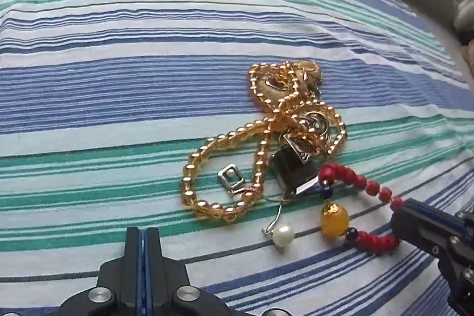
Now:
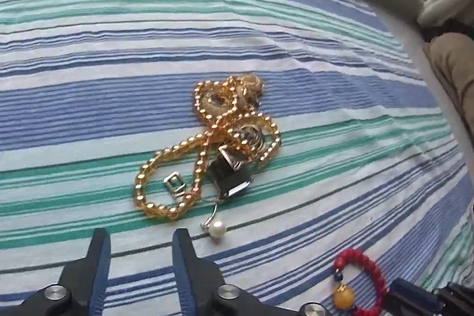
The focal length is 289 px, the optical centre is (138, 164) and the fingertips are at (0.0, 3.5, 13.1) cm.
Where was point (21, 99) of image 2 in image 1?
[46, 76]
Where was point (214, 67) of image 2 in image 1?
[267, 50]
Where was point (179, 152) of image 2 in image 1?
[236, 140]
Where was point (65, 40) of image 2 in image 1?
[99, 18]
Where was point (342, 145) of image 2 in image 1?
[405, 143]
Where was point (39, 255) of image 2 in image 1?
[55, 261]
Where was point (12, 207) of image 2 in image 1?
[26, 199]
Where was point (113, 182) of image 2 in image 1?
[154, 174]
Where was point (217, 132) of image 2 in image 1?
[279, 118]
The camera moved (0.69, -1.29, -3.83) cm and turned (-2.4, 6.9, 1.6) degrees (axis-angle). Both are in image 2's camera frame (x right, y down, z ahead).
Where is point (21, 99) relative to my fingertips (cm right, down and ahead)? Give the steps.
Match in image 1: (46, 76)
Lens distortion: significant, but it mostly cancels in the depth
Without the rotation = (46, 76) rotated by (2.4, -6.9, -1.6) degrees = (1, 61)
Shift in y = 61 − 99 = -38 px
Pixels from centre = 61 − 164 = -103 px
Depth = (focal length × move down − pixels from centre × move ahead) / shift = (289 × (-1.29) − (-103) × (-3.83)) / (-38) = (-372.81 − 394.49) / (-38) = -767.3 / (-38) = 20.2 cm
Right of the camera ≈ -8.9 cm
Down from the camera ≈ -4.9 cm
Offset = (right, down, depth) − fingertips = (-8.9, -4.9, 20.2) − (0.0, 3.5, 13.1) = (-8.9, -8.4, 7.1) cm
Between the fingers? no
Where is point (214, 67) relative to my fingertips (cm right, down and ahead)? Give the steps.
Match in image 1: (267, 50)
Lens distortion: too large to triangulate
Depth ≈ 24.6 cm
Right of the camera ≈ 6.9 cm
Down from the camera ≈ -8.9 cm
Offset = (right, down, depth) − fingertips = (6.9, -8.9, 24.6) − (0.0, 3.5, 13.1) = (6.9, -12.4, 11.5) cm
Between the fingers? no
